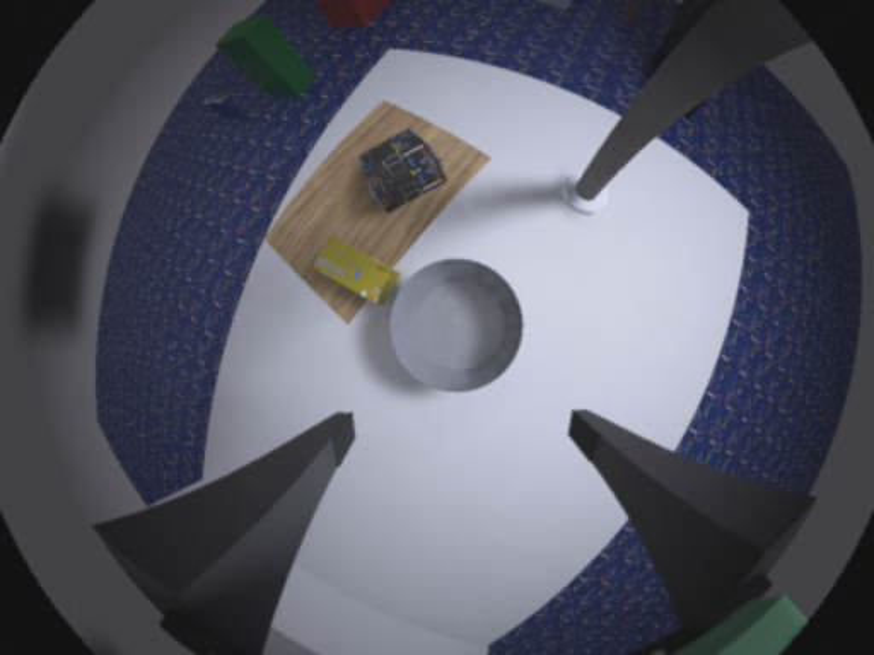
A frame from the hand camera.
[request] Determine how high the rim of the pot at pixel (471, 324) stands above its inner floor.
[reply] 8.4 cm
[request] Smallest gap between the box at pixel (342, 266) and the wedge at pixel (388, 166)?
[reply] 9.3 cm
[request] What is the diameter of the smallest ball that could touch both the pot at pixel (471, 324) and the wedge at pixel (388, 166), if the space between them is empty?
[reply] 15.6 cm
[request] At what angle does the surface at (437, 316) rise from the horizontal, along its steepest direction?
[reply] 0 degrees
